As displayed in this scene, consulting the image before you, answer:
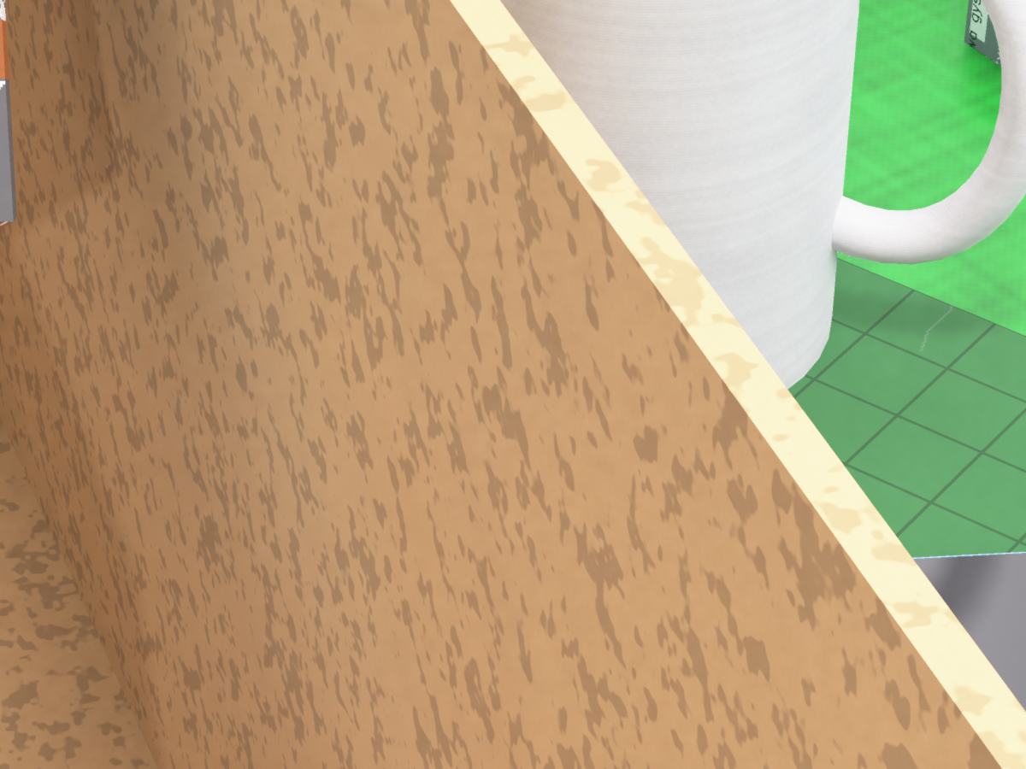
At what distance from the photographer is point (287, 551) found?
45.7cm

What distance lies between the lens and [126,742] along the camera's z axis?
0.577 metres

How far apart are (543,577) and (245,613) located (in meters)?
0.137

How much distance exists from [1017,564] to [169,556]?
0.158 meters

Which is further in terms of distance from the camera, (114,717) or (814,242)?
(814,242)

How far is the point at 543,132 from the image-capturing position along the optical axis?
0.327 metres

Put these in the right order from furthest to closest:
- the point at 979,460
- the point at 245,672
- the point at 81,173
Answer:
1. the point at 979,460
2. the point at 81,173
3. the point at 245,672

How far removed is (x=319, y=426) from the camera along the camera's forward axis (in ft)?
1.404

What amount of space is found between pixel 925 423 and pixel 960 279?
4.8cm

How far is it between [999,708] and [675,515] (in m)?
0.056

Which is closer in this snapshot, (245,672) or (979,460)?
(245,672)

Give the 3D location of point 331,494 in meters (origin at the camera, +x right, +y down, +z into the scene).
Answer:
(-0.022, 0.013, 0.429)

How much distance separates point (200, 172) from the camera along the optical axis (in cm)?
45.8

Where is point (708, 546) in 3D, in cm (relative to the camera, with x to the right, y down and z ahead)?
(1.7, 1.4, 31.0)

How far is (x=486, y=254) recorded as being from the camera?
35.1 centimetres

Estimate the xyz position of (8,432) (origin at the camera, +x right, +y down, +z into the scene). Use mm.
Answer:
(-90, 9, 638)

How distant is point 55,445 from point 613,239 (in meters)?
0.295

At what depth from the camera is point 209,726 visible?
52.7cm

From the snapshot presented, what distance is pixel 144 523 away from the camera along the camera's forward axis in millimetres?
540

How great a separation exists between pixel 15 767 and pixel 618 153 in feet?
0.480

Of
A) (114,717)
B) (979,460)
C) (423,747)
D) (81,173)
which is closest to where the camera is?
(423,747)

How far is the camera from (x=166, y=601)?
0.537 meters

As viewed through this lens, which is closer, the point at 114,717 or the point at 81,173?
the point at 81,173
